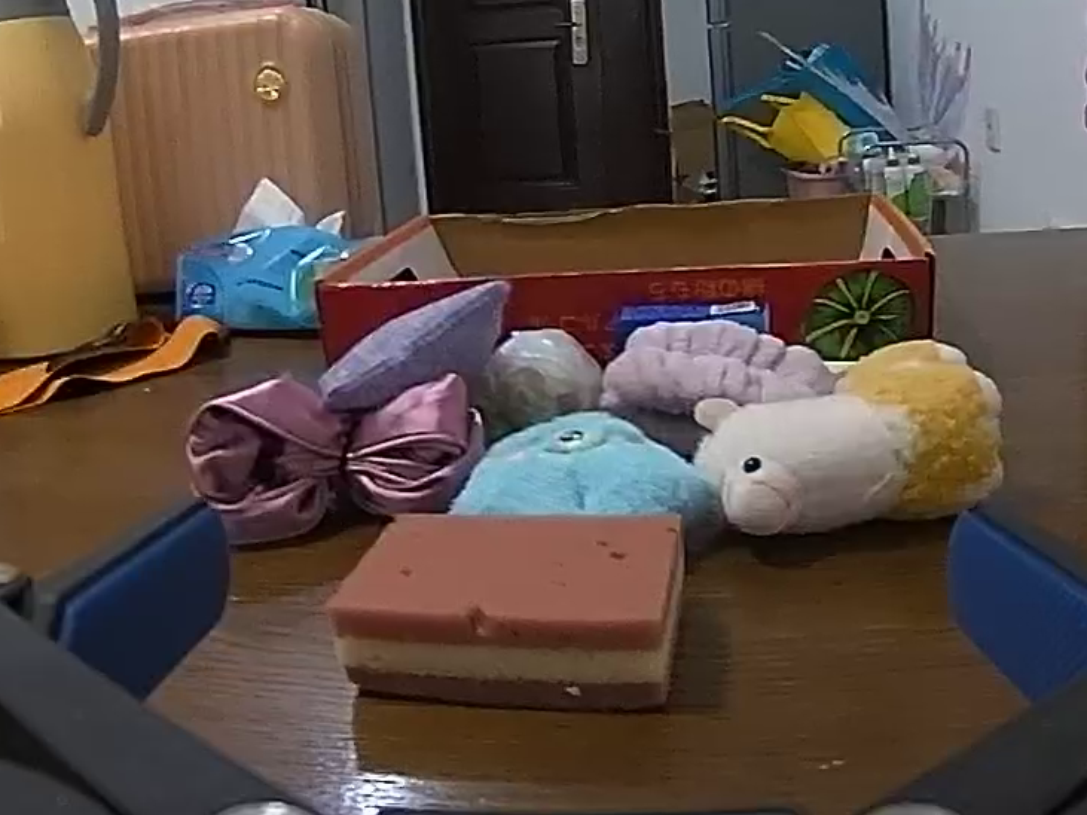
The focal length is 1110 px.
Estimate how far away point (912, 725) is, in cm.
27.8
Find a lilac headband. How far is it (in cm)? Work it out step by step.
Location: (711, 363)
Endpoints: (605, 373), (826, 366)
Span in pixels = sqrt((826 - 605)^2 + (373 - 366)^2) = 221 px
Real span: about 10.1 cm
Distance = focal length * real span / span in pixels = 1110 * 10.1 / 221 = 50.7 cm
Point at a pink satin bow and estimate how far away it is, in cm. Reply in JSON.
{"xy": [332, 452], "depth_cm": 43.6}
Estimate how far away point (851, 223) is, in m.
0.749
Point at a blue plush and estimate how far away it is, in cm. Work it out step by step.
Location: (585, 467)
Endpoints: (482, 457), (714, 489)
Span in pixels = sqrt((714 - 482)^2 + (489 - 457)^2) = 234 px
Real span: about 9.0 cm
Distance = focal length * real span / span in pixels = 1110 * 9.0 / 234 = 42.7 cm
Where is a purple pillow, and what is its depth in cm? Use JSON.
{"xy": [417, 345], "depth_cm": 45.1}
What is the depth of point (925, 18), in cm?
271.9
